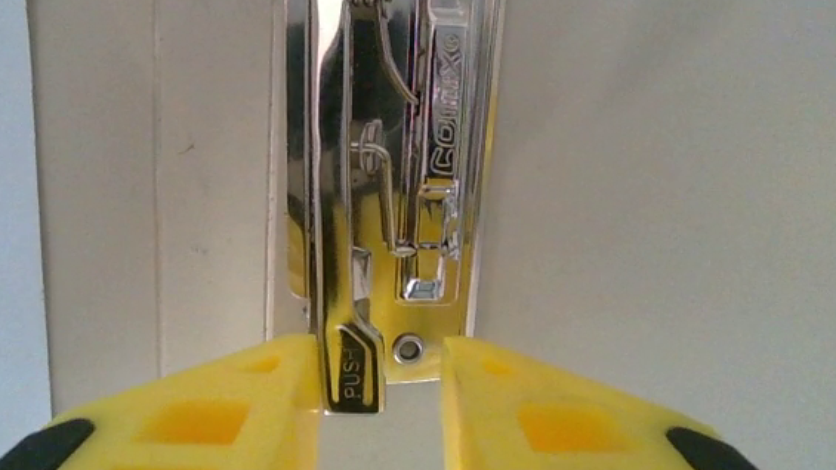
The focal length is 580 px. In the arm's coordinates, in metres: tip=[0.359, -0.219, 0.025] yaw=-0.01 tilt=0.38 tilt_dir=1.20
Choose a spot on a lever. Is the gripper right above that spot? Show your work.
Lever: at (346, 277)
Going straight down, the gripper lands at: (382, 365)
Gap right in the image ≈ -0.006 m
Gap up in the image ≈ 0.016 m
Image right, in the arm's axes = (cos(yaw), sin(yaw)) = (cos(-0.01), sin(-0.01)) = (1.000, -0.010)
Image up, in the arm's axes = (-sin(yaw), cos(yaw)) = (0.010, 1.000)
Move = gap right * image right + gap up * image up = -0.006 * (1.000, -0.010) + 0.016 * (0.010, 1.000) = (-0.006, 0.016) m
Goal = tip + move = (0.359, -0.219) + (-0.006, 0.016) = (0.353, -0.203) m
Length of the move = sqrt((-0.006)^2 + 0.016^2) = 0.017 m
Lined up (within 0.02 m)? 0.017 < 0.02, so yes
